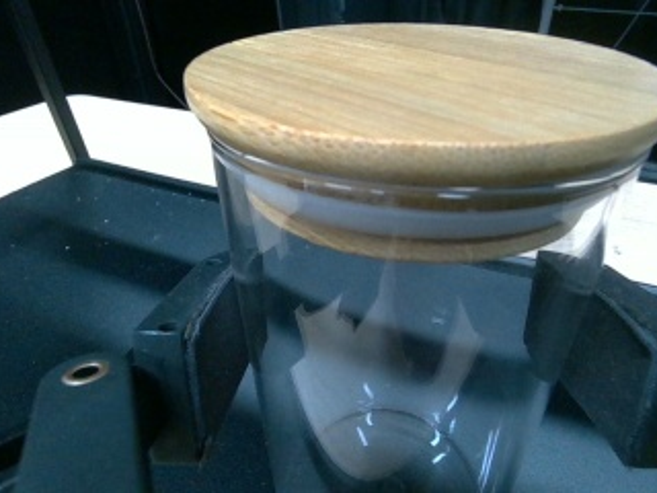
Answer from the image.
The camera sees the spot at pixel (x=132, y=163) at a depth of 15.1 inches.
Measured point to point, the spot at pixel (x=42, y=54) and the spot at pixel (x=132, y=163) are 4.0 inches apart.
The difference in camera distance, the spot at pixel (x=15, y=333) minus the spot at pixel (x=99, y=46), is -47.4 inches.
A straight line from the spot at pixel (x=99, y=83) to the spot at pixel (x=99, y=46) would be 4.3 inches long.
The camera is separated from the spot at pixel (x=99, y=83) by 56.3 inches.
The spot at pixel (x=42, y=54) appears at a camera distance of 12.0 inches.
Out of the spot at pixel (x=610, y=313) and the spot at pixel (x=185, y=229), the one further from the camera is the spot at pixel (x=185, y=229).
